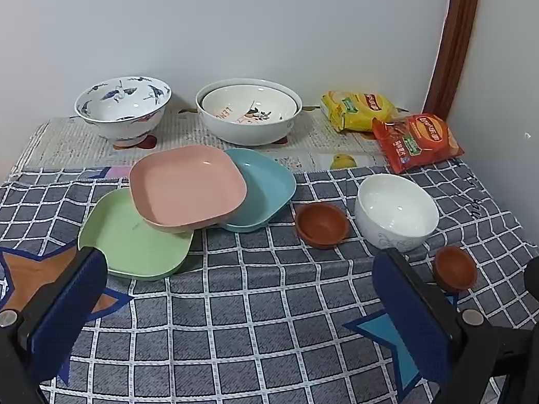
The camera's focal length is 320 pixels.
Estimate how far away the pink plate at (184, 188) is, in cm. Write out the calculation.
True size ≈ 14.5 cm
Edge pixels: (133, 199), (242, 176)
Size in the image = sqrt((242 - 133)^2 + (199 - 176)^2) = 111 px
Depth = focal length * true size / size in the image = 320 * 14.5 / 111 = 41.8 cm
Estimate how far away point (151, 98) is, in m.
0.61
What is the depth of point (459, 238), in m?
0.39
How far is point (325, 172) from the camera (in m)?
0.52
